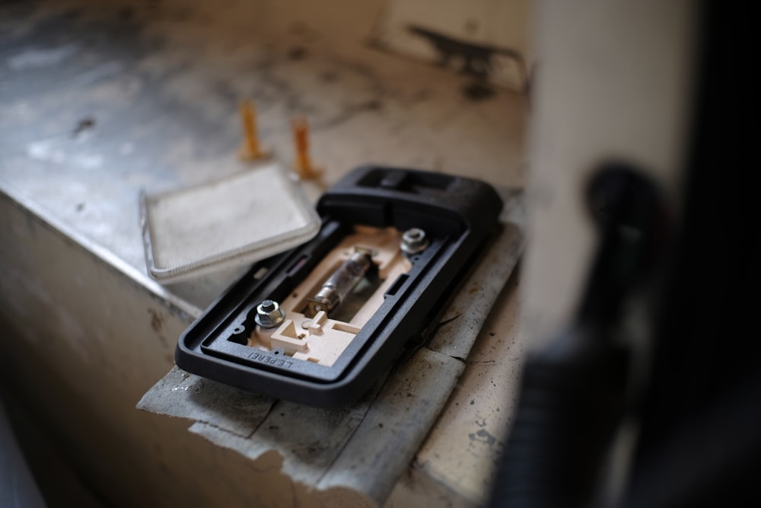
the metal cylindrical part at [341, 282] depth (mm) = 398
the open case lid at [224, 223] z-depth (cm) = 44.5
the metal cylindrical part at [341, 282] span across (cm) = 1.0
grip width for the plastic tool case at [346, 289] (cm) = 7.1
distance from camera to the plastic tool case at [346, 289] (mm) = 399
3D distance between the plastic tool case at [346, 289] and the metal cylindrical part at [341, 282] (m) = 0.004
